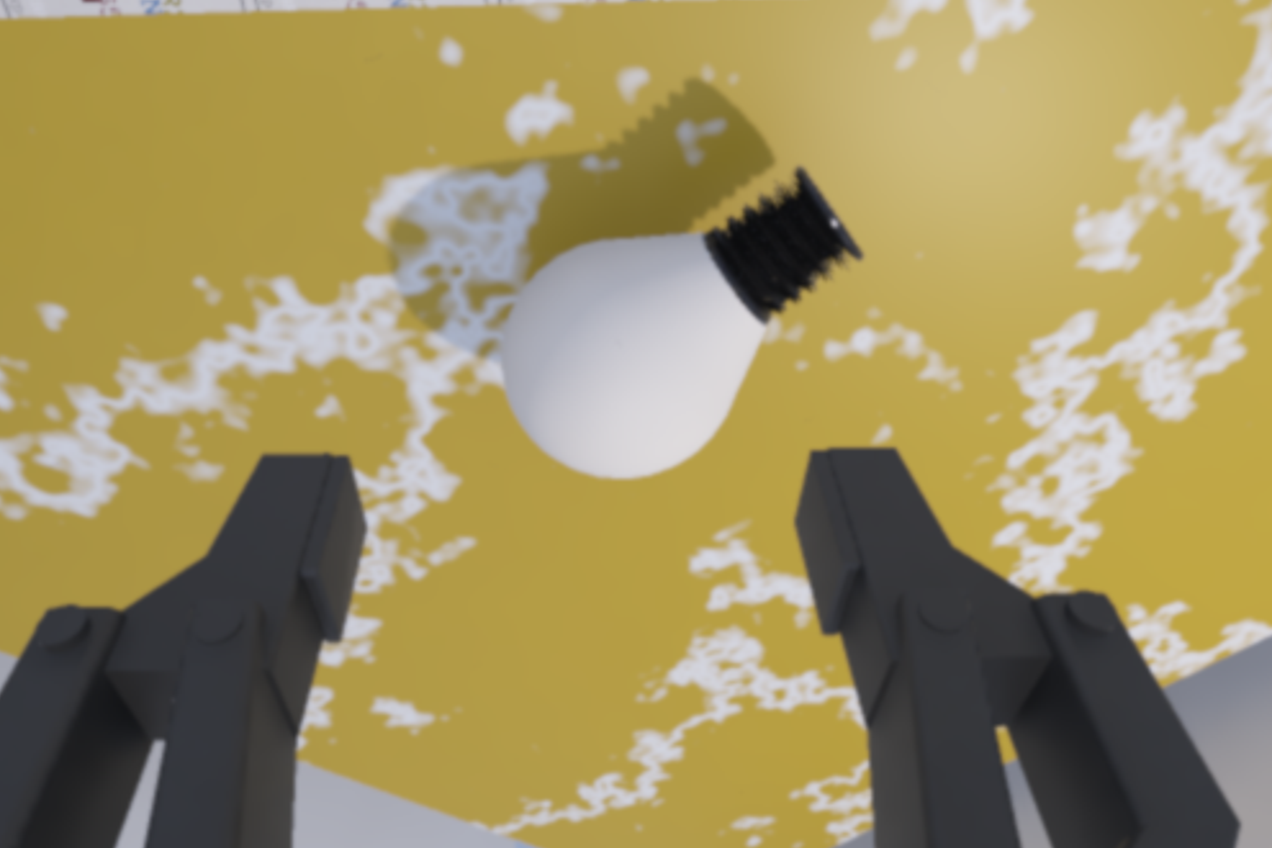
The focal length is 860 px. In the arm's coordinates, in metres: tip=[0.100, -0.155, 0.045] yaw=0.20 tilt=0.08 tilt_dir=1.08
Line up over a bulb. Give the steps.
Bulb: pixel (659, 330)
Spot straight below the gripper: (553, 140)
Gap right in the image: about 0.021 m
Gap up in the image: about -0.024 m
Image right, in the arm's axes = (cos(yaw), sin(yaw)) = (cos(0.20), sin(0.20)) = (0.980, 0.199)
Image up, in the arm's axes = (-sin(yaw), cos(yaw)) = (-0.199, 0.980)
Move = gap right * image right + gap up * image up = 0.021 * (0.980, 0.199) + (-0.024) * (-0.199, 0.980) = (0.025, -0.019) m
Goal = tip + move = (0.100, -0.155) + (0.025, -0.019) = (0.125, -0.174) m
Distance to move = sqrt(0.025^2 + (-0.019)^2) = 0.031 m
Already lined up (within 0.02 m)? 0.031 >= 0.02, so no
